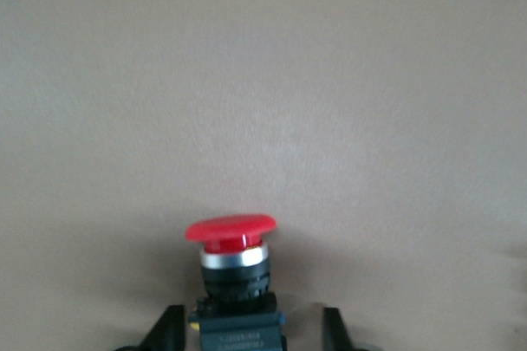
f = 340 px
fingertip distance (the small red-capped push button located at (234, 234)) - 6cm
